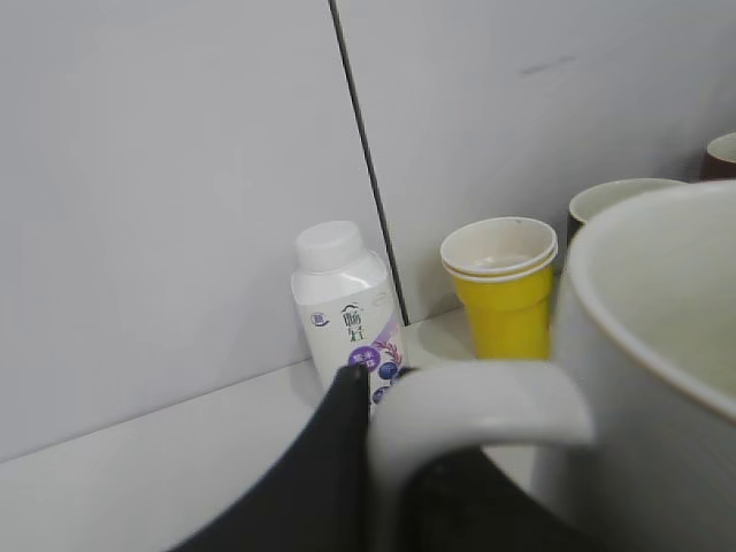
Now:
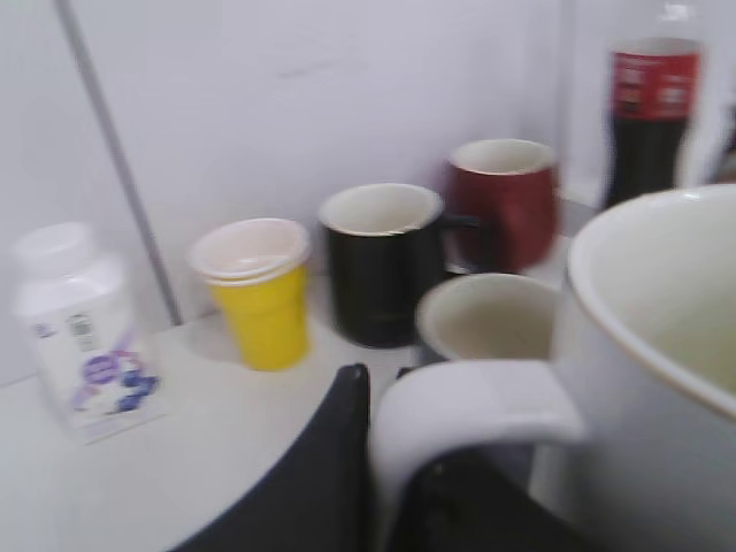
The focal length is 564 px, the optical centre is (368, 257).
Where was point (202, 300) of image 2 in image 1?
[432, 300]
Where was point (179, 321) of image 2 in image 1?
[407, 320]
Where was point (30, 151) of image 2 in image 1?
[298, 157]
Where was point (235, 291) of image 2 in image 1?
[488, 288]
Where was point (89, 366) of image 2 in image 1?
[354, 355]
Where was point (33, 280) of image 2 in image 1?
[313, 272]
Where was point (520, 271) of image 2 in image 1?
out of view
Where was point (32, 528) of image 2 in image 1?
hidden
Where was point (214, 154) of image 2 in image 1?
[451, 155]
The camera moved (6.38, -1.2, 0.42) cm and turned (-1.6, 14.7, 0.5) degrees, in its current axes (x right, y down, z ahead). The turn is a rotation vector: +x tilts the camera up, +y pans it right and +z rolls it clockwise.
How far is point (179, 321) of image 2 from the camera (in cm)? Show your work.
Same point in image 1: (407, 320)
Lens distortion: small
Without the rotation = (407, 320) rotated by (1.6, -14.7, -0.5) degrees = (262, 305)
Parallax in x = 262 - 179 = 83 px
Pixels from centre = 262 - 368 = -106 px
Depth = (focal length * move right - pixels from centre * move ahead) / parallax = (564 * 6.38 - (-106) * 0.42) / 83 = (3598.32 - (-44.52)) / 83 = 3642.84 / 83 = 43.9 cm
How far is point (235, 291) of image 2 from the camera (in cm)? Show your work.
Same point in image 1: (488, 288)
Lens distortion: small
Without the rotation = (488, 288) rotated by (1.6, -14.7, -0.5) degrees = (342, 271)
Parallax in x = 342 - 235 = 107 px
Pixels from centre = 342 - 368 = -26 px
Depth = (focal length * move right - pixels from centre * move ahead) / parallax = (564 * 6.38 - (-26) * 0.42) / 107 = (3598.32 - (-10.92)) / 107 = 3609.24 / 107 = 33.7 cm
